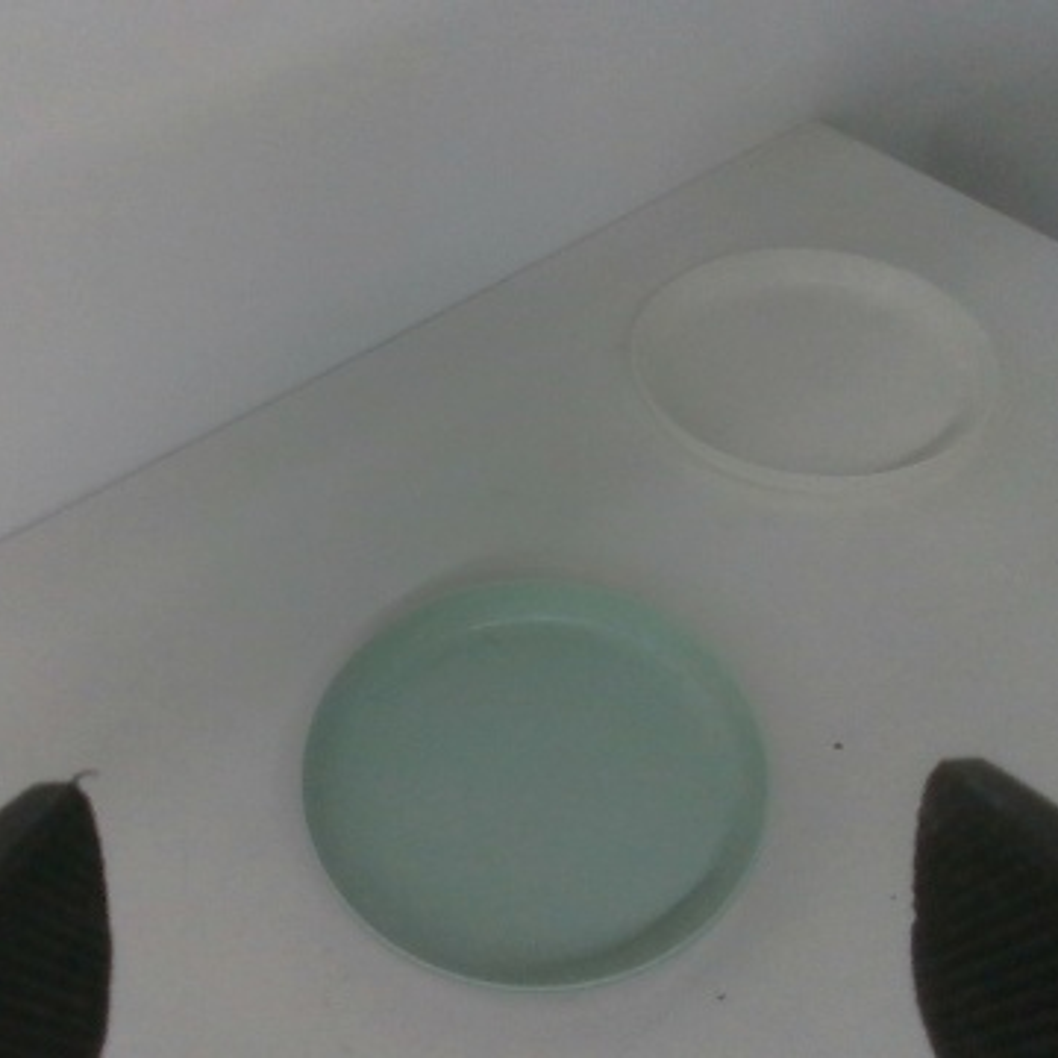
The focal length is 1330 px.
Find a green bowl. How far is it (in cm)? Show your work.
Position in the image: (536, 780)
Edge pixels: (304, 783), (765, 783)
Span in pixels = 765 - 304 = 461 px
Physical span ≈ 18.8 cm
Depth = focal length × physical span / span in pixels = 1330 × 18.8 / 461 = 54.2 cm
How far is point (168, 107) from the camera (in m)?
0.584
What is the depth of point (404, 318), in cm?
75.4
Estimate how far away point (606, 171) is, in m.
0.786
